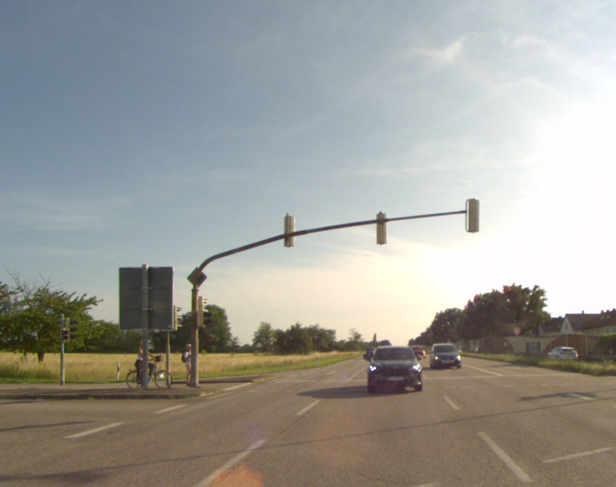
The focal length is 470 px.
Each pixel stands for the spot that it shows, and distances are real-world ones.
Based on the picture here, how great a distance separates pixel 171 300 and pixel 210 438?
9628 mm

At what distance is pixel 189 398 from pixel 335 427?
7.48 metres

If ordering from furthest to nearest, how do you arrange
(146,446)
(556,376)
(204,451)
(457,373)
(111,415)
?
(457,373), (556,376), (111,415), (146,446), (204,451)

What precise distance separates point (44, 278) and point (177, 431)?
39.1 m

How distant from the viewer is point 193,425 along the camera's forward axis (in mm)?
10395

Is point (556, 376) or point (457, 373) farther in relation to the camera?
point (457, 373)

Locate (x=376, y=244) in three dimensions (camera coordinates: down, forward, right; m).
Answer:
(0.06, 17.67, 2.65)

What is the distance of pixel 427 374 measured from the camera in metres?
24.2

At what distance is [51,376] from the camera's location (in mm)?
29138

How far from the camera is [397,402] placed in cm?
1283

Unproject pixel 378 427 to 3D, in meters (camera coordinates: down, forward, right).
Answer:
(3.72, 9.03, 1.45)

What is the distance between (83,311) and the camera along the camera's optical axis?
4566 cm

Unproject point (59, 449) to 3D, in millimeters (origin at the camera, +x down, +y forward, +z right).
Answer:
(3620, 8478, -4262)

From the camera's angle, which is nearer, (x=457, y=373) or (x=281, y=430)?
(x=281, y=430)

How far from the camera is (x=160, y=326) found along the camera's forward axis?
694 inches

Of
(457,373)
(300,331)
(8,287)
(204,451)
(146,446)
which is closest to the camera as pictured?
(204,451)

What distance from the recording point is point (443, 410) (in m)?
10.7

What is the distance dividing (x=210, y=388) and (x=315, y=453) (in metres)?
13.4

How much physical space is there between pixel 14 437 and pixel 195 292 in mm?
8684

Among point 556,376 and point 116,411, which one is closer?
point 116,411

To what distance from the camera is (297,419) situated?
34.7 feet

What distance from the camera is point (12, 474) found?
684 centimetres

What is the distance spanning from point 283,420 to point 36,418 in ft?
22.2
